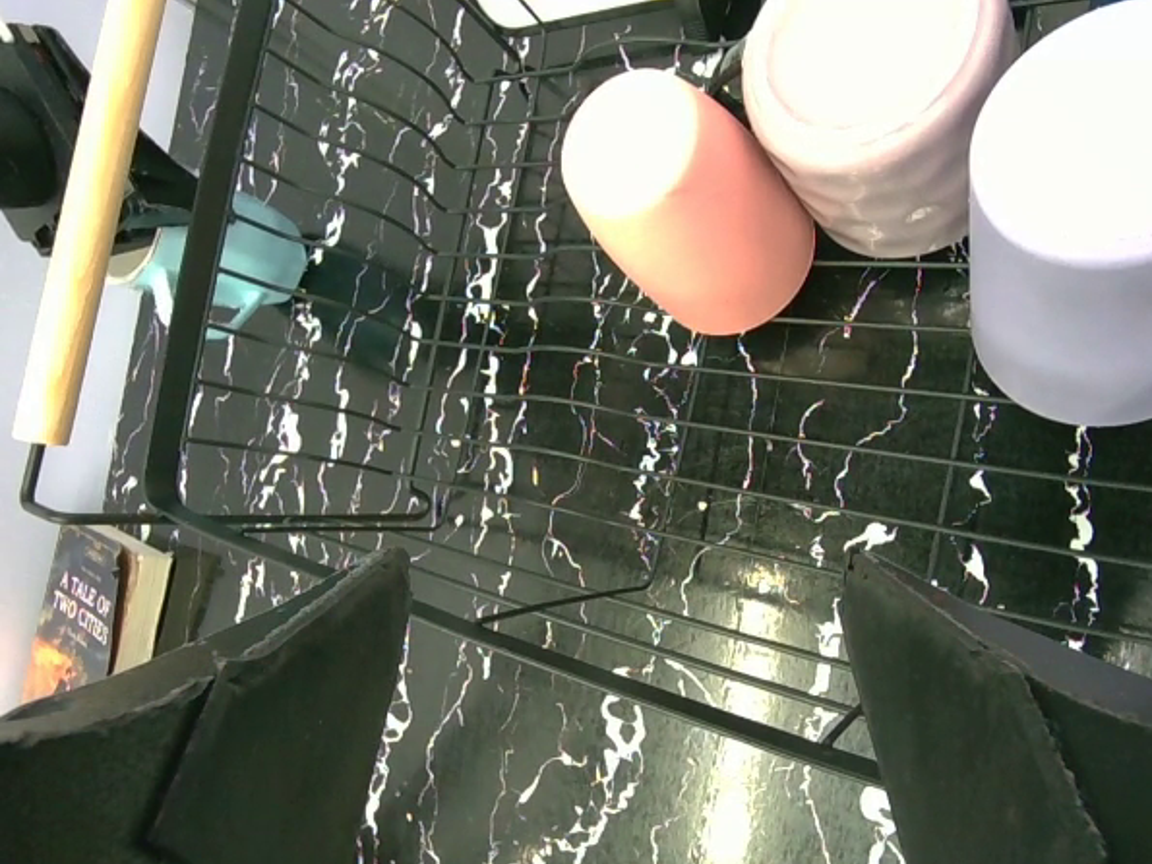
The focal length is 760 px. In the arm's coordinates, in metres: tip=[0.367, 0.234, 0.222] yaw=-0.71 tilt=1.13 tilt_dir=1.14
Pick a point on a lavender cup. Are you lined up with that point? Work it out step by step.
Lavender cup: at (1104, 212)
Going straight down, the gripper lands at: (870, 591)
Offset right in the picture ≈ 0.091 m
Offset up in the picture ≈ 0.074 m
Picture right, in the arm's axes = (cos(yaw), sin(yaw)) = (cos(-0.71), sin(-0.71)) = (0.758, -0.652)
Picture up, in the arm's axes = (-sin(yaw), cos(yaw)) = (0.652, 0.758)
Move = offset right * picture right + offset up * picture up = 0.091 * (0.758, -0.652) + 0.074 * (0.652, 0.758) = (0.117, -0.003) m
New position = tip + move = (0.367, 0.234) + (0.117, -0.003) = (0.484, 0.231) m
Distance to move = sqrt(0.117^2 + (-0.003)^2) = 0.117 m
Lined up (within 0.02 m)? 0.117 >= 0.02, so no
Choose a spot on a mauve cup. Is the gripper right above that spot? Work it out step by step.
Mauve cup: at (872, 115)
Going straight down, the gripper lands at: (870, 591)
Offset right in the picture ≈ 0.038 m
Offset up in the picture ≈ 0.142 m
Picture right, in the arm's axes = (cos(yaw), sin(yaw)) = (cos(-0.71), sin(-0.71)) = (0.758, -0.652)
Picture up, in the arm's axes = (-sin(yaw), cos(yaw)) = (0.652, 0.758)
Move = offset right * picture right + offset up * picture up = 0.038 * (0.758, -0.652) + 0.142 * (0.652, 0.758) = (0.121, 0.083) m
New position = tip + move = (0.367, 0.234) + (0.121, 0.083) = (0.488, 0.317) m
Distance to move = sqrt(0.121^2 + 0.083^2) = 0.147 m
Lined up (within 0.02 m)? 0.147 >= 0.02, so no
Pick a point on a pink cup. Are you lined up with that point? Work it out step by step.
Pink cup: at (688, 202)
Going straight down, the gripper lands at: (870, 591)
Offset right in the picture ≈ -0.021 m
Offset up in the picture ≈ 0.124 m
Picture right, in the arm's axes = (cos(yaw), sin(yaw)) = (cos(-0.71), sin(-0.71)) = (0.758, -0.652)
Picture up, in the arm's axes = (-sin(yaw), cos(yaw)) = (0.652, 0.758)
Move = offset right * picture right + offset up * picture up = -0.021 * (0.758, -0.652) + 0.124 * (0.652, 0.758) = (0.065, 0.108) m
New position = tip + move = (0.367, 0.234) + (0.065, 0.108) = (0.432, 0.342) m
Distance to move = sqrt(0.065^2 + 0.108^2) = 0.126 m
Lined up (within 0.02 m)? 0.126 >= 0.02, so no
